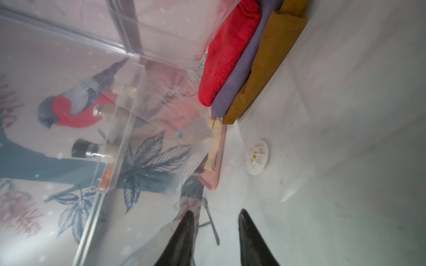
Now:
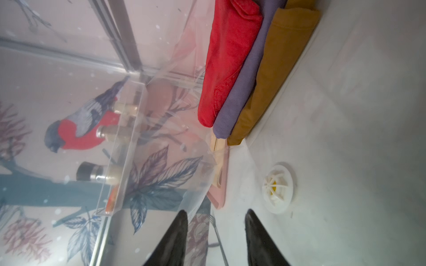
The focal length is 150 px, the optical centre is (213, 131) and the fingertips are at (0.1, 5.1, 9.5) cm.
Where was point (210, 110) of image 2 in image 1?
[210, 91]
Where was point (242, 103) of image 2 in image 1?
[238, 88]
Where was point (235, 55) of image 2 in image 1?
[235, 45]
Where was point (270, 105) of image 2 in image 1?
[260, 93]
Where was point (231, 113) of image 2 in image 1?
[227, 96]
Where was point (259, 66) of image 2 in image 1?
[254, 57]
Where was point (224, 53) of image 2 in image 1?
[226, 42]
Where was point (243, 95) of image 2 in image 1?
[239, 81]
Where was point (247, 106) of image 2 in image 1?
[242, 91]
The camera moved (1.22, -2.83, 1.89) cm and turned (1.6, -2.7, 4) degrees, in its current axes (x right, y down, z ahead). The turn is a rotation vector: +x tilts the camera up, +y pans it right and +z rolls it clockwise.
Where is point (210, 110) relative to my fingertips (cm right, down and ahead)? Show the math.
Same point in image 1: (210, 91)
Lens distortion: small, but non-square pixels can throw off triangulation
Depth by eye ≈ 30.9 cm
Right of the camera ≈ -0.6 cm
Down from the camera ≈ -4.0 cm
From the fingertips = (right, down, depth) − fingertips = (-0.6, -4.0, 30.9) − (0.1, 5.1, 9.5) = (-0.7, -9.1, 21.4) cm
If I closed now, would that point be between the fingertips? no
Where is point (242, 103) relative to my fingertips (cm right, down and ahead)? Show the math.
Same point in image 1: (238, 88)
Lens distortion: small
Without the rotation = (238, 88) rotated by (-1.6, 2.7, -4) degrees = (242, 90)
Shift in y = 90 − 103 = -13 px
Pixels from centre = 90 − 131 = -41 px
Depth = (focal length × move down − pixels from centre × move ahead) / shift = (150 × (-2.83) − (-41) × 1.89) / (-13) = (-424.5 − (-77.49)) / (-13) = -347.01 / (-13) = 26.7 cm
Right of the camera ≈ 5.2 cm
Down from the camera ≈ -4.6 cm
From the fingertips = (right, down, depth) − fingertips = (5.2, -4.6, 26.7) − (0.1, 5.1, 9.5) = (5.1, -9.7, 17.2) cm
If I closed now, would that point be between the fingertips? no
